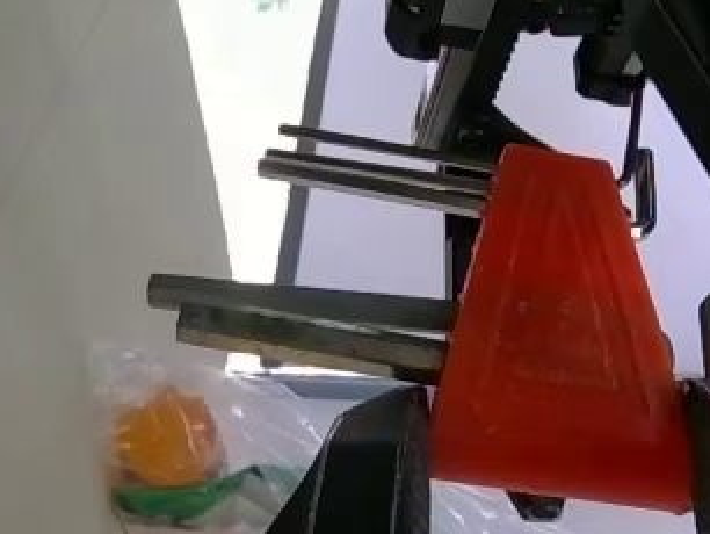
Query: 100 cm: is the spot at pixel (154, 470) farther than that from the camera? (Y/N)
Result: N
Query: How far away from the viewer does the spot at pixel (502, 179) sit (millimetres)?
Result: 125 mm
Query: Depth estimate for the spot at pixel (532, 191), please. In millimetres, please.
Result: 122 mm
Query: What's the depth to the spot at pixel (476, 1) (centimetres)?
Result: 13.8 cm
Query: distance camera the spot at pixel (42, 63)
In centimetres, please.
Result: 47.2 cm
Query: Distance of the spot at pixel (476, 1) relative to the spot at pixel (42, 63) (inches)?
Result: 14.9 in
